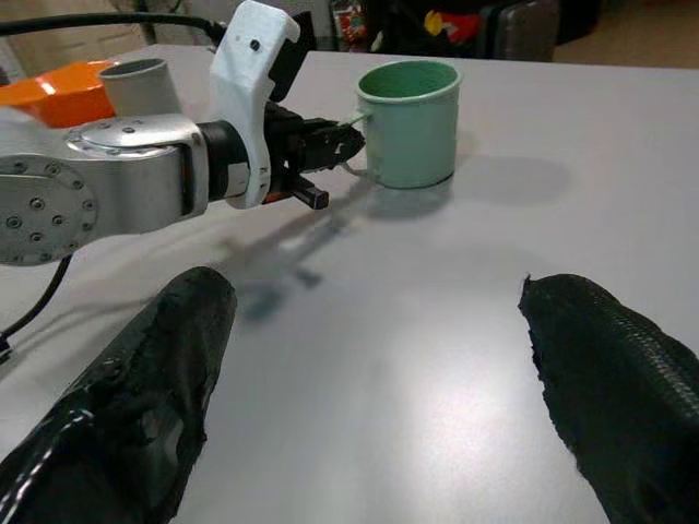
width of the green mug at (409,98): 0.072 m
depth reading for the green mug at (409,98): 0.316 m
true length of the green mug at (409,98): 0.112 m
